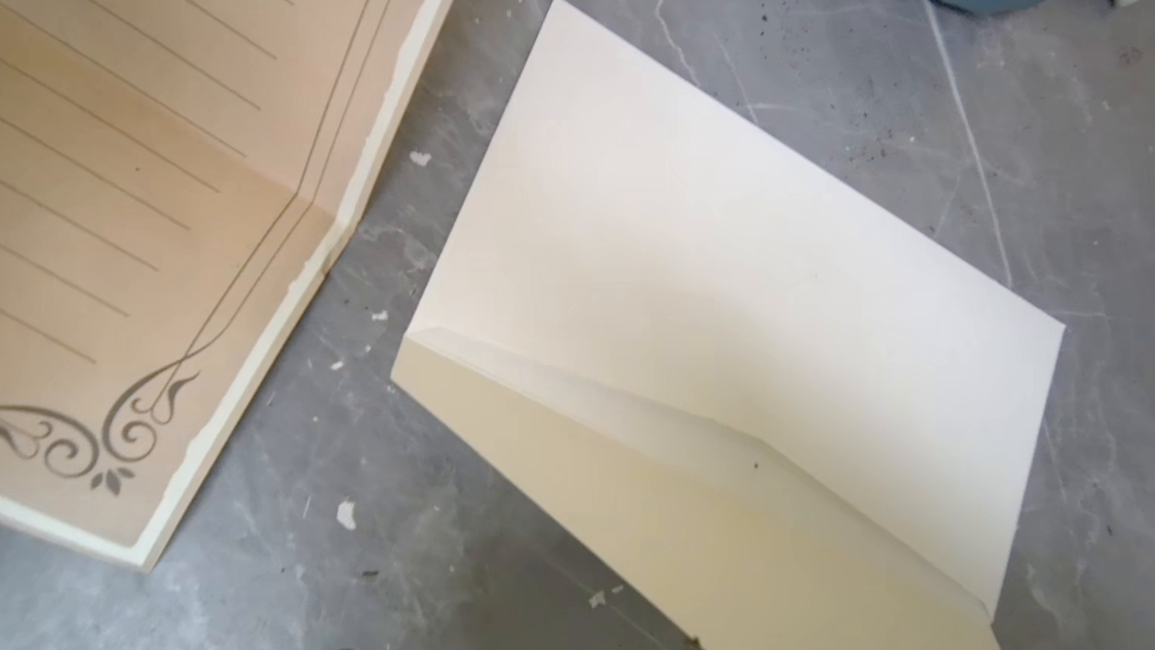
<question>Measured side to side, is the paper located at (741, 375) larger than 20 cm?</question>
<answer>No</answer>
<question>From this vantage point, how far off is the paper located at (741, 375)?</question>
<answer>Around 16.8 cm</answer>
